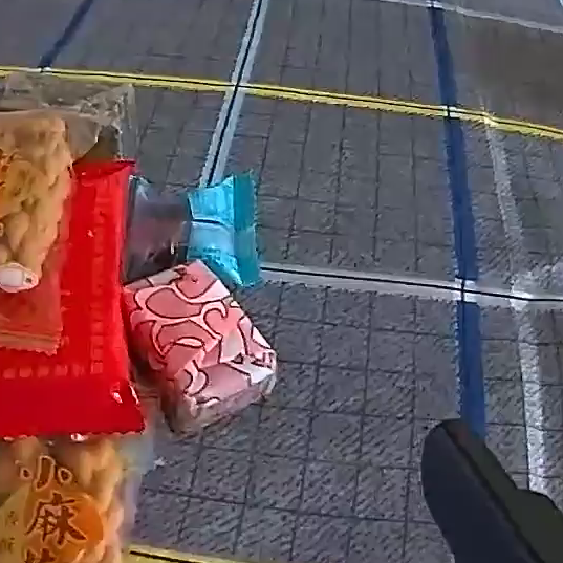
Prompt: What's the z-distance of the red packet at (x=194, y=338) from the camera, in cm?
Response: 18.7 centimeters

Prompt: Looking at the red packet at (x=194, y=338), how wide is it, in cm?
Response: 3.4 centimeters

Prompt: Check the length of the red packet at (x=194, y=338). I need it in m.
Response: 0.050 meters

